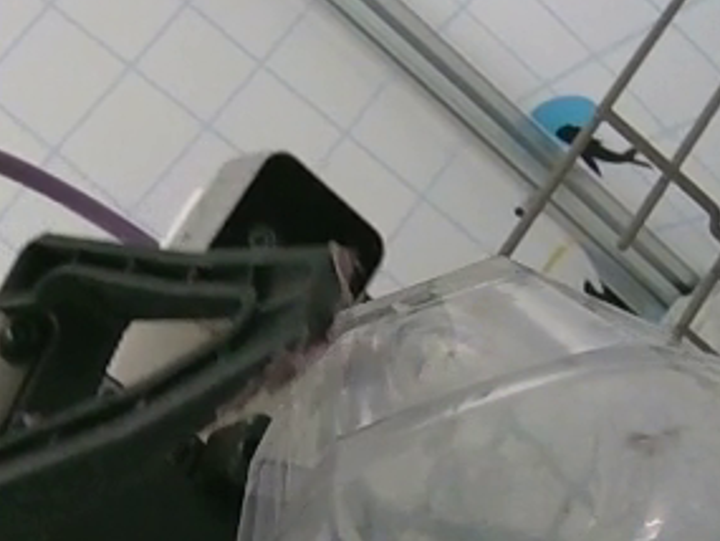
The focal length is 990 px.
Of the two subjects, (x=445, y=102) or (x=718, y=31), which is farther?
(x=445, y=102)

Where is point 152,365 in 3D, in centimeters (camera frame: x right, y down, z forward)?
(-3.6, 1.7, 17.0)

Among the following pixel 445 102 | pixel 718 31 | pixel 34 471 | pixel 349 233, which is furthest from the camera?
pixel 445 102

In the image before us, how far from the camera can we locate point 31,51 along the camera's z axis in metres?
0.74

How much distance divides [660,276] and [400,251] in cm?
21.9

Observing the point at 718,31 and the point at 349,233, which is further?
the point at 718,31

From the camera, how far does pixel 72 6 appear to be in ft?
2.48

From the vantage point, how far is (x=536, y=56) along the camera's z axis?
773 mm

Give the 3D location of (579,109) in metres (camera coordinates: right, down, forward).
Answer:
(0.161, -0.118, 0.792)

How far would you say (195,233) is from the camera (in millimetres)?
247

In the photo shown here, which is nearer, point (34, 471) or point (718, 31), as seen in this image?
point (34, 471)

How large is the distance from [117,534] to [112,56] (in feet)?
2.10

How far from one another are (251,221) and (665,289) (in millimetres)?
687

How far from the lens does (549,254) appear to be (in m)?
0.86

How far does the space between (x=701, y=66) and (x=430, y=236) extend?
9.35 inches

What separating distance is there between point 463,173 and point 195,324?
0.69 metres

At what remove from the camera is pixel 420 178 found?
0.83 m

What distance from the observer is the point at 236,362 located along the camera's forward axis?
135mm

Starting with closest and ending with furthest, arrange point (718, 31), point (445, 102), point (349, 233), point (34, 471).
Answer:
1. point (34, 471)
2. point (349, 233)
3. point (718, 31)
4. point (445, 102)

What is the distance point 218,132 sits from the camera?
0.78 m

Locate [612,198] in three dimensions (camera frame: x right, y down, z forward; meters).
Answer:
(0.200, -0.056, 0.853)

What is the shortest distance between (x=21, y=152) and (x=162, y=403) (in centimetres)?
64.2

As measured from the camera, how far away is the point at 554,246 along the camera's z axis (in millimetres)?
866
